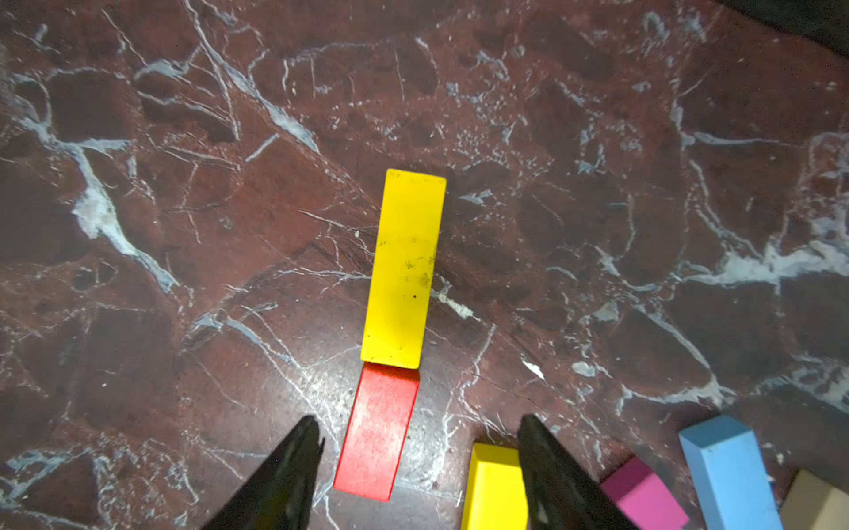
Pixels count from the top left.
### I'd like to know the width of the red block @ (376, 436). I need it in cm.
About 2.9 cm, judging by the image.

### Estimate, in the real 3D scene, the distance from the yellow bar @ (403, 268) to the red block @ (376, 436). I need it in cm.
Just about 8.0 cm.

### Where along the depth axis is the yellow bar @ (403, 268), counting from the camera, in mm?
Somewhere near 147 mm.

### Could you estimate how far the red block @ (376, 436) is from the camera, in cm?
Somewhere near 14.9 cm.

